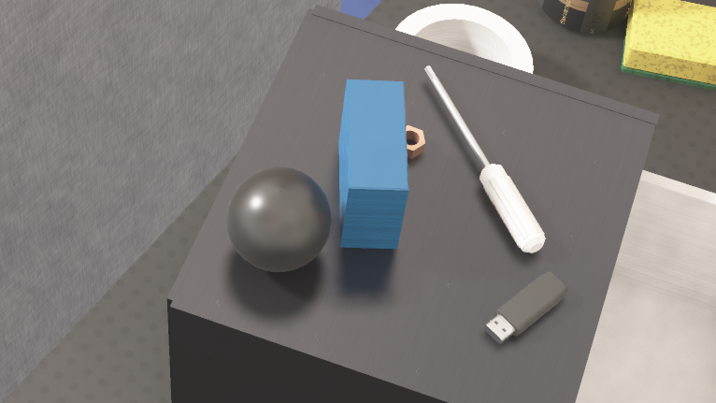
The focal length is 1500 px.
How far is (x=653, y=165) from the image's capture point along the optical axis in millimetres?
1091

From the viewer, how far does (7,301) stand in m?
1.57

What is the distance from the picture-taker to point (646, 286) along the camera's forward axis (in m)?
1.02

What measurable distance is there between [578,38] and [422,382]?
44.2 centimetres

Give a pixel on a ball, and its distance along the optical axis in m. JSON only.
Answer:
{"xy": [279, 219], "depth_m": 0.783}

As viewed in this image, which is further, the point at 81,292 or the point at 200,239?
the point at 81,292

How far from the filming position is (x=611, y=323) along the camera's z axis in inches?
39.40

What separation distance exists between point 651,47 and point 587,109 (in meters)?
0.23

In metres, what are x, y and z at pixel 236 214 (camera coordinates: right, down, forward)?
(-0.064, 0.007, 0.793)

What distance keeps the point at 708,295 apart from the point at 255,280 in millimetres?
342

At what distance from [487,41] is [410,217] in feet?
0.93

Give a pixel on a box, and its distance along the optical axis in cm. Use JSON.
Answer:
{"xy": [373, 164], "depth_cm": 79.9}

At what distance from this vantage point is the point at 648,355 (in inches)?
38.94

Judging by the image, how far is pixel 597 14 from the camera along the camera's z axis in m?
1.13

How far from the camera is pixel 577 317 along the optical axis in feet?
2.71

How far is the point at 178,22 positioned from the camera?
156.8cm

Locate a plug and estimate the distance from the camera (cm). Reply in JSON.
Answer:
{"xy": [526, 308], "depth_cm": 81.5}

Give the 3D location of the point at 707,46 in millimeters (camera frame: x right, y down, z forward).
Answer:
(261, -116, 1119)

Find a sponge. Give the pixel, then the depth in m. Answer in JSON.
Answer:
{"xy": [686, 43], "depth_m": 1.119}
